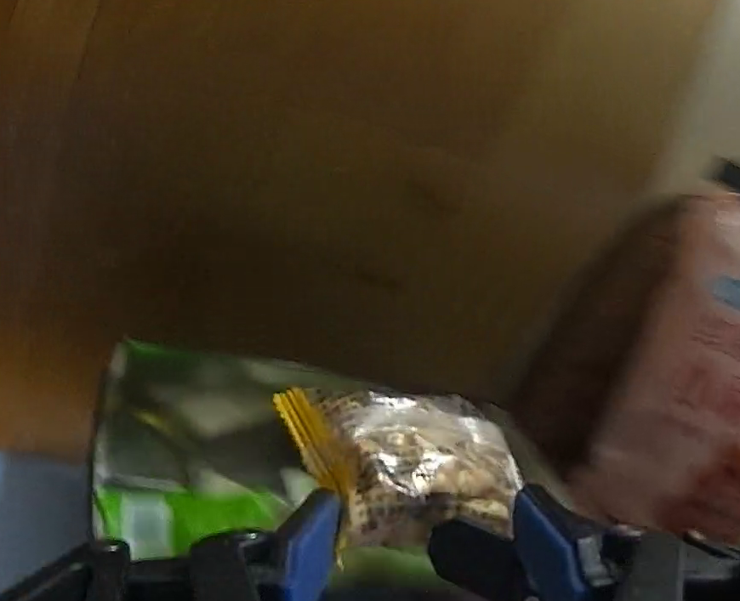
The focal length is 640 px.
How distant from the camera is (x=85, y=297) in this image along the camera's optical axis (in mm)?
283

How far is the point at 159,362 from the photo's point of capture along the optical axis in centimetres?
25.8

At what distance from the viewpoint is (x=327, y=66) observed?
0.249 m

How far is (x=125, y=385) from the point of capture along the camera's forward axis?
0.234 metres

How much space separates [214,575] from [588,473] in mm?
329

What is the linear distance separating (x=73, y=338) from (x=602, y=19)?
11.55 inches

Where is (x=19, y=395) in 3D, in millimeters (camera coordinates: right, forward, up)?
(-181, 288, -45)

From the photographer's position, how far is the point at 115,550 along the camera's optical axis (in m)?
0.092

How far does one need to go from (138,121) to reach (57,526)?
0.180 m

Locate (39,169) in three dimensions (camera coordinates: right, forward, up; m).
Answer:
(-0.143, 0.243, 0.058)

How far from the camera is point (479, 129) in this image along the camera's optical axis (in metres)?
0.277

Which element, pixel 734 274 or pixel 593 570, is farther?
pixel 734 274

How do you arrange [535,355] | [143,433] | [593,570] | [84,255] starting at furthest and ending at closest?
[535,355], [84,255], [143,433], [593,570]

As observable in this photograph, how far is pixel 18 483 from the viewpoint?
0.261 m

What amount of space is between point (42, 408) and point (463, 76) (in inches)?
10.16

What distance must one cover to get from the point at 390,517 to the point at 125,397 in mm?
122

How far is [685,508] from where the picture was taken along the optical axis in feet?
1.142

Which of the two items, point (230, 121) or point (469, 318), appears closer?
point (230, 121)

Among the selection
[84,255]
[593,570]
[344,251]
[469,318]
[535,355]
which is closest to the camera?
[593,570]

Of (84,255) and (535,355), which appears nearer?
(84,255)

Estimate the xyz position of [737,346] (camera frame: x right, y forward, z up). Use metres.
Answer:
(0.210, 0.320, -0.023)

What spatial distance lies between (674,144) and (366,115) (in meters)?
0.189

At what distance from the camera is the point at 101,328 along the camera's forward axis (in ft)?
0.964
